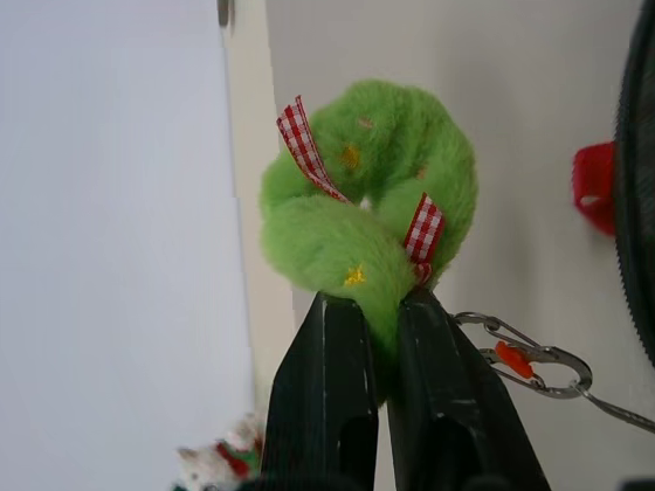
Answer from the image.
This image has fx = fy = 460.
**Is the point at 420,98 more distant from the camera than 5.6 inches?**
No.

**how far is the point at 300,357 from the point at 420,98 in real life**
The point at 300,357 lies at a distance from the point at 420,98 of about 2.7 inches.

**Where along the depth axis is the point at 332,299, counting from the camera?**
The point at 332,299 is at a depth of 3.1 inches.

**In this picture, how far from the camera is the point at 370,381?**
The range from the camera to the point at 370,381 is 2.5 inches.

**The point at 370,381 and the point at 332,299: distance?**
The point at 370,381 and the point at 332,299 sit about 0.7 inches from each other.

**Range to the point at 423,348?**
The camera sees the point at 423,348 at a depth of 2.7 inches.

